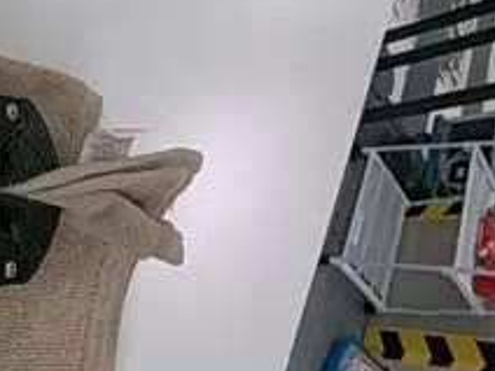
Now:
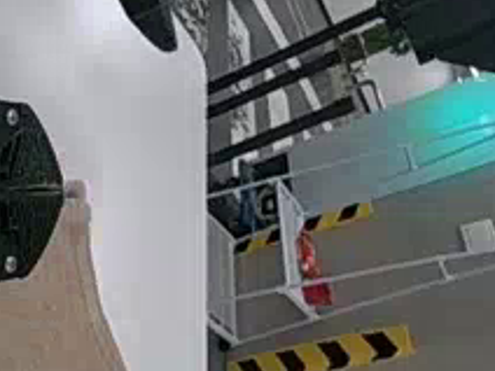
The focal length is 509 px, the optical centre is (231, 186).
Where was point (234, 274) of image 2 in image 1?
[399, 238]
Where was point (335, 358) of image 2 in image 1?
[492, 361]
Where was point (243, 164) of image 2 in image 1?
[441, 121]
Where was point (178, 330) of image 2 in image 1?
[262, 302]
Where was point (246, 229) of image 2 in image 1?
[425, 193]
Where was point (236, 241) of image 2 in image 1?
[411, 204]
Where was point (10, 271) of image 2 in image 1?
on the gripper
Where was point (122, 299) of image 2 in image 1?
[188, 249]
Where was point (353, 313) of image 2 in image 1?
out of view
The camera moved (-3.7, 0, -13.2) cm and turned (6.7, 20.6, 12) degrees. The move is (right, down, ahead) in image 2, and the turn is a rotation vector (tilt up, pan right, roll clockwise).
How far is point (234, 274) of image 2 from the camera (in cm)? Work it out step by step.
In image 1: (399, 238)
Lens distortion: small
With the camera's turn undone = (399, 238) rotated by (-6.7, -20.6, -12) degrees = (225, 279)
Shift in x = 225 - 234 = -9 px, too small to triangulate
Depth by eye: about 246.3 cm
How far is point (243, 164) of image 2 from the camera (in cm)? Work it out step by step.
In image 1: (441, 121)
Lens distortion: small
With the camera's turn undone = (441, 121) rotated by (-6.7, -20.6, -12) degrees = (237, 163)
Shift in x = 237 - 243 = -6 px, too small to triangulate
Depth by eye: about 288.2 cm
